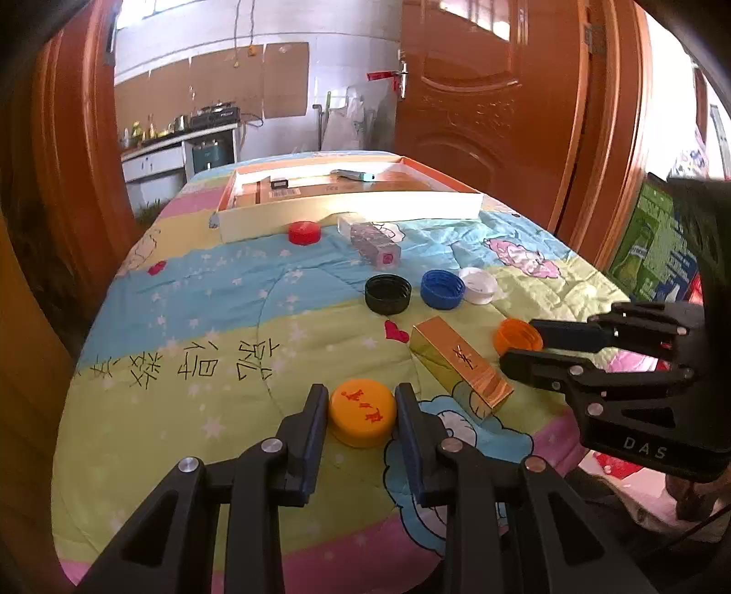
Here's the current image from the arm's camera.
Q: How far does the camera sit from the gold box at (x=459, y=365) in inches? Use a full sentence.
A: The gold box at (x=459, y=365) appears at a camera distance of 5.0 in.
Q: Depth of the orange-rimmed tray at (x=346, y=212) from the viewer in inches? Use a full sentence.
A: Looking through the camera, the orange-rimmed tray at (x=346, y=212) is about 10.3 in away.
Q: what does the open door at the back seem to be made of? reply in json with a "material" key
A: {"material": "wood"}
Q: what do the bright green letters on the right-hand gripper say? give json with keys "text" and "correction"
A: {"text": "DAS", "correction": "the letters are pale grey or white, not bright green"}
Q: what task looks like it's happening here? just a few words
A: picking up small bottle caps
